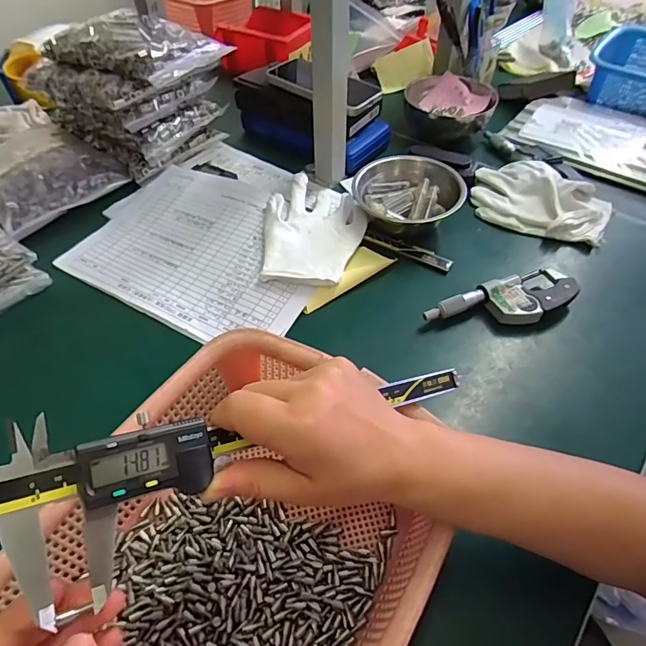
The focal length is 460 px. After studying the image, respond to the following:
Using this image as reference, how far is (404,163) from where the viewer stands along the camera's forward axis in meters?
0.56

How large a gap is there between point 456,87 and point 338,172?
27.0 cm

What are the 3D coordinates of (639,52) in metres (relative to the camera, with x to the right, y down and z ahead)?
(0.548, -0.468, 0.795)

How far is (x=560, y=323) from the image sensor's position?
47.4cm

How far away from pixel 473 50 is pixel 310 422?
0.72 m

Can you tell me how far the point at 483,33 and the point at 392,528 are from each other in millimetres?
731

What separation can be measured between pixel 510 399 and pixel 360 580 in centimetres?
20.7

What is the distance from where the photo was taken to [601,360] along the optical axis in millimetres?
458

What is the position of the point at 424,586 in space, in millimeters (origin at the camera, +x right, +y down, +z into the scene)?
(57, 148, 256)

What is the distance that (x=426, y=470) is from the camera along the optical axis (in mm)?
246

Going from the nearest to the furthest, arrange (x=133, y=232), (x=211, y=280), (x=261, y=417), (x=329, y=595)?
1. (x=261, y=417)
2. (x=329, y=595)
3. (x=211, y=280)
4. (x=133, y=232)

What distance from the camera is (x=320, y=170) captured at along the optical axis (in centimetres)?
61.6

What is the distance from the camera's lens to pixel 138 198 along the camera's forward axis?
61.6 cm

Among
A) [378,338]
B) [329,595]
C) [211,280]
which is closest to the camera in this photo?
[329,595]

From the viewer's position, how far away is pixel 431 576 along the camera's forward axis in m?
0.26

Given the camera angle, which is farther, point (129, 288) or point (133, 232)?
point (133, 232)

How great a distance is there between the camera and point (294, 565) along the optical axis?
31.5 centimetres

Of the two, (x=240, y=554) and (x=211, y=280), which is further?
(x=211, y=280)

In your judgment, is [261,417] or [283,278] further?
[283,278]

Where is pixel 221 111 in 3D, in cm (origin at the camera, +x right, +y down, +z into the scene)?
(-15.2, -31.6, 68.5)

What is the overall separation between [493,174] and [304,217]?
0.26 meters

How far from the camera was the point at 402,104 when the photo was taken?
692mm

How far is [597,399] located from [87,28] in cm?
77.1
